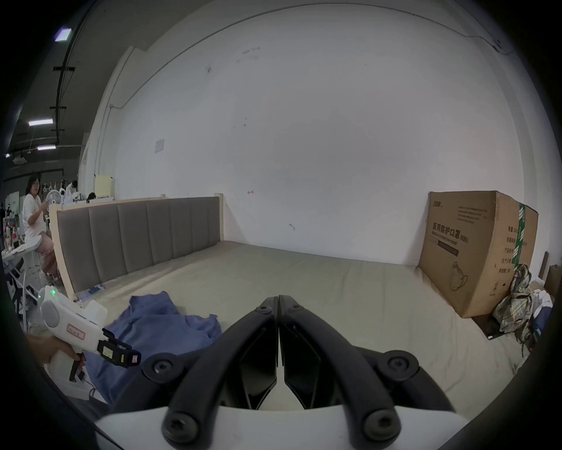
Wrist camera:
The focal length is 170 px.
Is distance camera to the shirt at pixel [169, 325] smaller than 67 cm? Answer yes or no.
Yes

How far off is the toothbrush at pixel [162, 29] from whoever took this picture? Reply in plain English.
This photo doesn't show any toothbrush.

